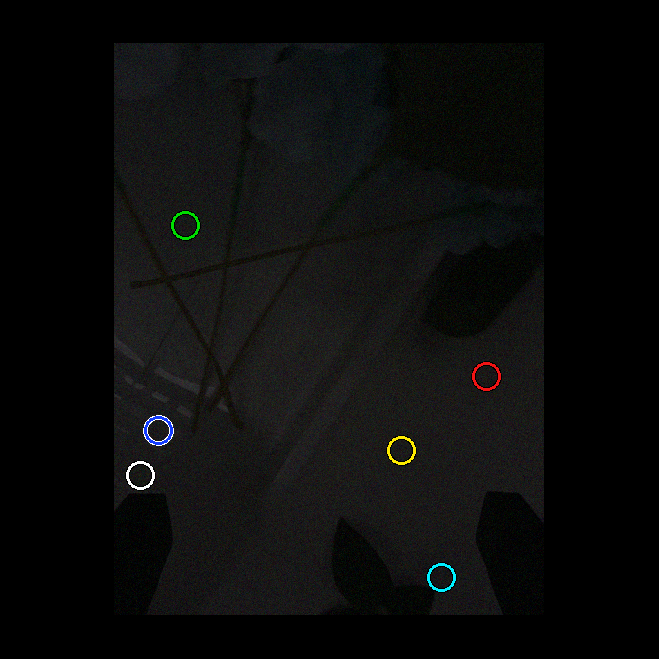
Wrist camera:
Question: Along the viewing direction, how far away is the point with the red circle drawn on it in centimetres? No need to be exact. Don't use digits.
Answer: Twenty-seven centimetres

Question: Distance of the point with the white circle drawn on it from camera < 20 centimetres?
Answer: No

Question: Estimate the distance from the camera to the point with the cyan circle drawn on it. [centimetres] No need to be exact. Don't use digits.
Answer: Twenty-nine centimetres

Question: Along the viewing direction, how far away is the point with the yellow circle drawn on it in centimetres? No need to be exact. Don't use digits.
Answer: Twenty-seven centimetres

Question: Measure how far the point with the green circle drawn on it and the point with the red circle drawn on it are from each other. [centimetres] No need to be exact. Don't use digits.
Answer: Twenty-four centimetres

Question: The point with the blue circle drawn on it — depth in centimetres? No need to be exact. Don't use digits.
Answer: Twenty-four centimetres

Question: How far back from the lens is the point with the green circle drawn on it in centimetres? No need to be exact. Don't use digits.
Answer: Twenty-three centimetres

